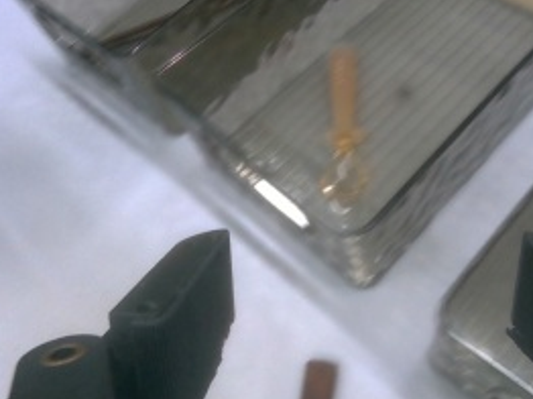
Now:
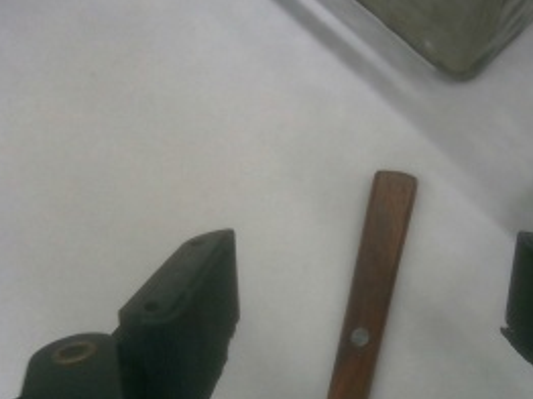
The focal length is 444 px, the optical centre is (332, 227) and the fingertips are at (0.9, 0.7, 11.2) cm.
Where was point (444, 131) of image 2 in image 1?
[357, 325]
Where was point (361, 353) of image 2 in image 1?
out of view
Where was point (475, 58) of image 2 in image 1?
[373, 273]
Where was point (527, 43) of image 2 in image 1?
[410, 257]
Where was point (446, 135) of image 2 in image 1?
[358, 328]
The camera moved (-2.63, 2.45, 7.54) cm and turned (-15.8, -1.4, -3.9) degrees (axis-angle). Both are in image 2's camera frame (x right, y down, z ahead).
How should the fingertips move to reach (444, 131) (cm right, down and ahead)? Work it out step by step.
Match in image 1: (357, 325)
Lens distortion: small
With the camera's turn undone = (357, 325) rotated by (15.8, 1.4, 3.9) degrees = (365, 203)
Shift in x = 365 − 444 = -79 px
Pixels from centre = 365 − 332 = 33 px
Depth = (focal length × move right − pixels from centre × move ahead) ÷ shift = (444 × (-2.63) − 33 × 7.54) ÷ (-79) = (-1167.72 − 248.82) ÷ (-79) = -1416.54 ÷ (-79) = 17.9 cm
Right of the camera = (x − centre x) × depth ÷ focal length = (444 − 332) × 17.9 ÷ 444 = 4.5 cm
Down from the camera = (y − centre y) × depth ÷ focal length = (131 − 227) × 17.9 ÷ 444 = -3.9 cm
Offset = (right, down, depth) − fingertips = (4.5, -3.9, 17.9) − (0.9, 0.7, 11.2) = (3.6, -4.6, 6.7) cm
If I closed now, would that point be between the fingertips? no
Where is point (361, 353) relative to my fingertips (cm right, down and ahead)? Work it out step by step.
Match in image 1: out of view, so can't triangulate
Depth ≈ 15.3 cm
Right of the camera = (x − centre x) × depth ÷ focal length = (361 − 332) × 15.3 ÷ 444 = 1.0 cm
Down from the camera = (y − centre y) × depth ÷ focal length = (353 − 227) × 15.3 ÷ 444 = 4.3 cm
Offset = (right, down, depth) − fingertips = (1.0, 4.3, 15.3) − (0.9, 0.7, 11.2) = (0.1, 3.6, 4.1) cm
If I closed now, would that point be between the fingertips? no
